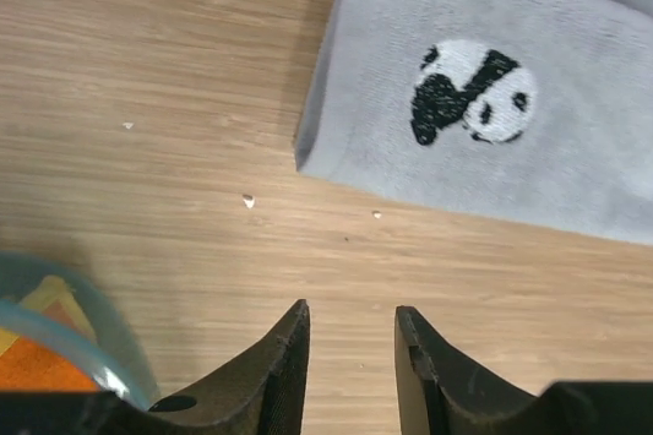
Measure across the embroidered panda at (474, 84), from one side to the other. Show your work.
Actual span ≈ 4.3 cm
Opposite edges: (474, 42), (474, 139)
Span in pixels = 139 - 42 = 97 px
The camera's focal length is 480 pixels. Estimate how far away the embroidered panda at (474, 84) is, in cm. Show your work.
Depth = focal length × actual span / span in pixels = 480 × 4.3 / 97 = 21.3 cm
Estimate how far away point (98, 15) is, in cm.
18.7
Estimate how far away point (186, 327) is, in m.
0.273
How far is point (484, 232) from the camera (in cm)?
27.4
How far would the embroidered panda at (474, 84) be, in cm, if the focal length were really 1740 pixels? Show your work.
Depth = focal length × actual span / span in pixels = 1740 × 4.3 / 97 = 77.1 cm
